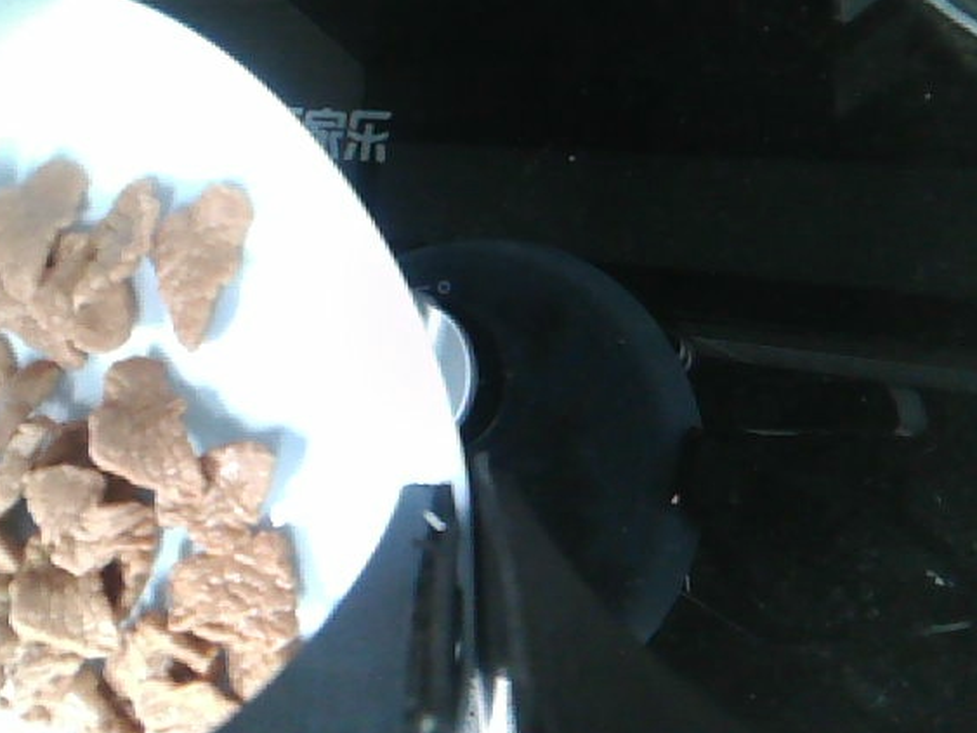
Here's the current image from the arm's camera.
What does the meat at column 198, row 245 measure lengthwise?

About 0.024 metres

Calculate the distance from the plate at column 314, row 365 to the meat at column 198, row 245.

About 0.025 metres

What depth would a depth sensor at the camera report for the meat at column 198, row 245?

About 0.127 metres

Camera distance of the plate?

About 0.124 metres

